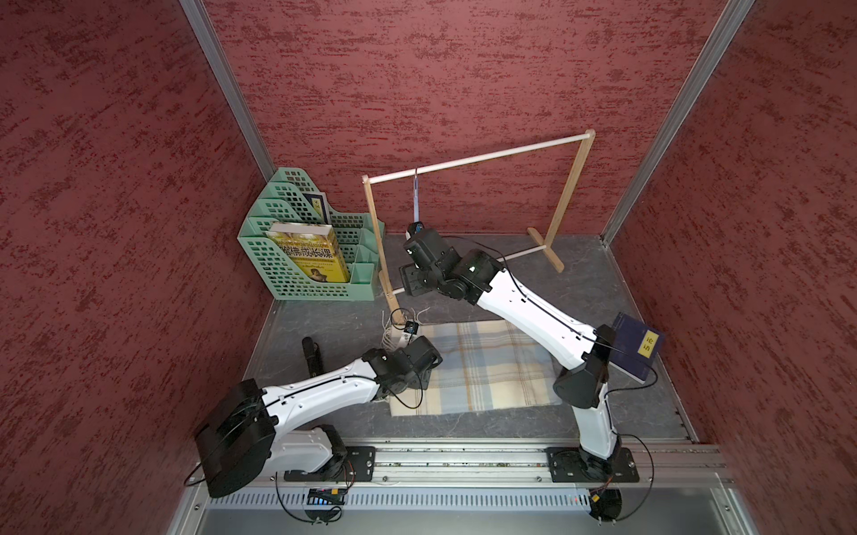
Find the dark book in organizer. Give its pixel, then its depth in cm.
(318, 201), 110.4 cm
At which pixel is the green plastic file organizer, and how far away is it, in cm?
(299, 248), 89.6 cm
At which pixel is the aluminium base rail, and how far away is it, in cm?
(400, 466), 76.9 cm
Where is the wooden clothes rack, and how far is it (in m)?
(549, 248), 1.179 m
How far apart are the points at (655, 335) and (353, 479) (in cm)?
91.3
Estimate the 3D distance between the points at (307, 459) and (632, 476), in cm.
71.4
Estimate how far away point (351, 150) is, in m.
0.99
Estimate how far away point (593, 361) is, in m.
0.47
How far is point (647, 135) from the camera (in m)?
0.96
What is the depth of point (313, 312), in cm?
101.9
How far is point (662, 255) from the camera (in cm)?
97.8
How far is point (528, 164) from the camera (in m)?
1.03
